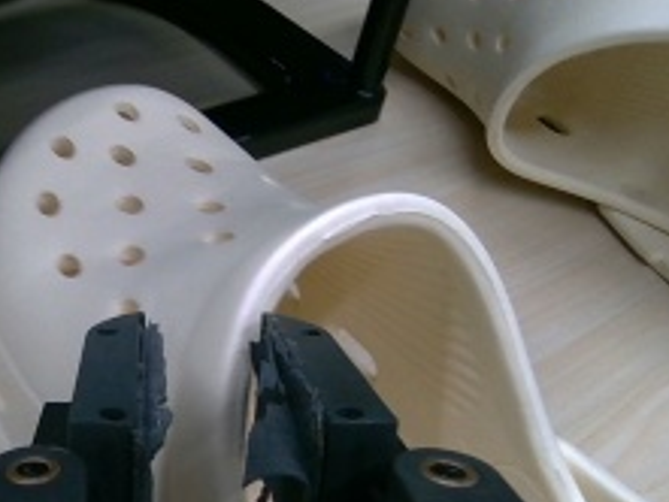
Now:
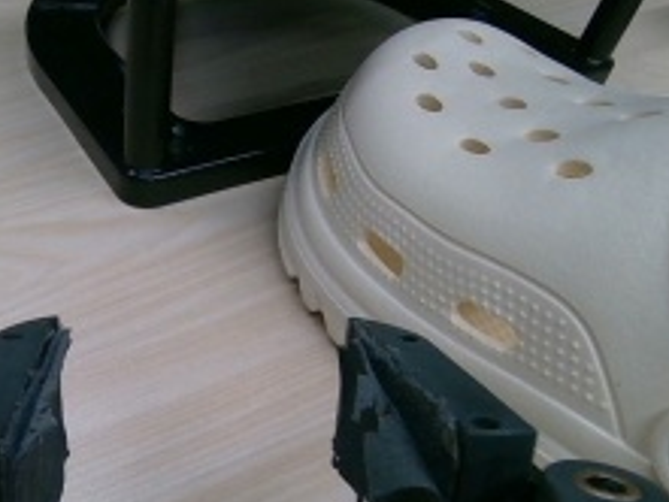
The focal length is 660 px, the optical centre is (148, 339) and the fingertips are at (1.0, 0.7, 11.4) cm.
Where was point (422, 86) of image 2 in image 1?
[49, 181]
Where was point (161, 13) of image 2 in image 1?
out of view
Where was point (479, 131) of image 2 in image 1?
[81, 244]
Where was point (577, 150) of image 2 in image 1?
[140, 286]
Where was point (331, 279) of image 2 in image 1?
out of view
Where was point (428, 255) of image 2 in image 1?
[17, 393]
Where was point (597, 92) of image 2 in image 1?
[227, 187]
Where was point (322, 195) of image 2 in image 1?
out of view
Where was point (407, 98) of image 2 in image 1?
[30, 198]
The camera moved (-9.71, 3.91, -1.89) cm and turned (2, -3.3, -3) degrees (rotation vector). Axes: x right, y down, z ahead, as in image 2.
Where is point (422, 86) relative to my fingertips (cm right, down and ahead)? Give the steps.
In image 1: (49, 181)
Lens distortion: small
Without the rotation = (49, 181) rotated by (-2, 3.3, 3) degrees = (96, 202)
Shift in x = 96 − 422 = -326 px
Pixels from centre = 96 − 148 = -52 px
Depth = (focal length × move right − pixels from centre × move ahead) / shift = (660 × (-9.71) − (-52) × (-1.89)) / (-326) = (-6408.6 − 98.28) / (-326) = -6506.88 / (-326) = 20.0 cm
Right of the camera ≈ 8.4 cm
Down from the camera ≈ -7.8 cm
From the fingertips = (right, down, depth) − fingertips = (8.4, -7.8, 20.0) − (1.0, 0.7, 11.4) = (7.4, -8.5, 8.6) cm
Between the fingers? no
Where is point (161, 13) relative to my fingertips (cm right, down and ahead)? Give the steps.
In image 1: out of view, so can't triangulate
Depth by eye ≈ 20.7 cm
Right of the camera = (x − centre x) × depth / focal length = (161 − 148) × 20.7 / 660 = 0.4 cm
Down from the camera = (y − centre y) × depth / focal length = (13 − 339) × 20.7 / 660 = -10.2 cm
From the fingertips = (right, down, depth) − fingertips = (0.4, -10.2, 20.7) − (1.0, 0.7, 11.4) = (-0.6, -10.9, 9.3) cm
Between the fingers? no
